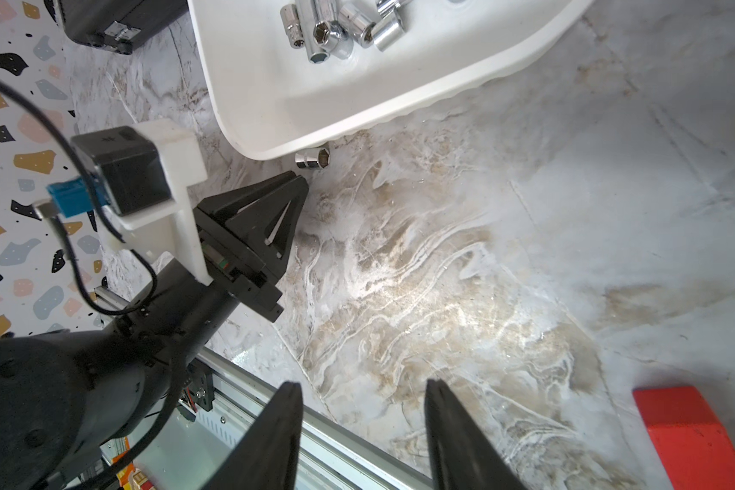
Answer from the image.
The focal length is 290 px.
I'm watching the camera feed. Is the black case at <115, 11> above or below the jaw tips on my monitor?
above
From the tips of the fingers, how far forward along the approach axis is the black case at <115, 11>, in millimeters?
approx. 285 mm
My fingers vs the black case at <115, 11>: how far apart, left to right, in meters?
0.253 m to the left
